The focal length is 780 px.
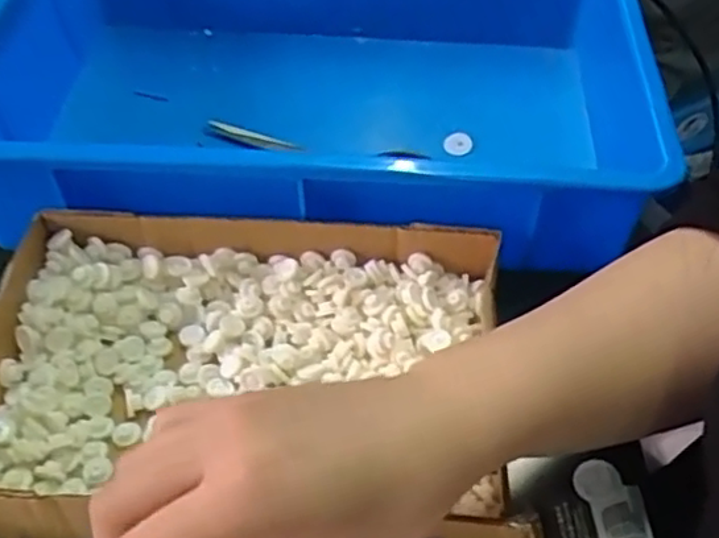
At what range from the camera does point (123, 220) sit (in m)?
0.43

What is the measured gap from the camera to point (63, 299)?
1.390 ft

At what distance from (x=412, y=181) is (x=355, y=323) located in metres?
0.08

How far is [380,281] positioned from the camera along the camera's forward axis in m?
0.44

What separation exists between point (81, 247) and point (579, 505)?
11.69 inches

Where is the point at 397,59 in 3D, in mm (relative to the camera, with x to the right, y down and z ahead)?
(31, -165, 622)

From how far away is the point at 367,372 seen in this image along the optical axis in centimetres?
41.1

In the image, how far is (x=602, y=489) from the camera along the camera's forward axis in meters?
0.38

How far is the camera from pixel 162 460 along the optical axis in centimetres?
27.1

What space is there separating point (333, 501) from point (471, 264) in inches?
8.54

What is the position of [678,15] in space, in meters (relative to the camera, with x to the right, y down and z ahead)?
(0.322, -0.256, 0.765)

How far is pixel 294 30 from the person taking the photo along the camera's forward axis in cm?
61.9

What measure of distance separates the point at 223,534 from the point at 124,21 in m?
0.46

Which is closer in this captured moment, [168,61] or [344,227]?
[344,227]

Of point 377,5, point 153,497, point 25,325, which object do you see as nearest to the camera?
point 153,497

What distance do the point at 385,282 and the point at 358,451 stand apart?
0.621 feet

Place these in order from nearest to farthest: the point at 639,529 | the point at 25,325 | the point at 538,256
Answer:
the point at 639,529
the point at 25,325
the point at 538,256

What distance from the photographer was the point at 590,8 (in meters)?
0.59

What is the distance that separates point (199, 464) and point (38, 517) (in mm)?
117

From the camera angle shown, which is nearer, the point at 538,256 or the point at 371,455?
the point at 371,455

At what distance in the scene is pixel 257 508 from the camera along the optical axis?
0.24 m

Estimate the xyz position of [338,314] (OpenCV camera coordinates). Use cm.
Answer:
(-1.1, 2.5, 43.3)
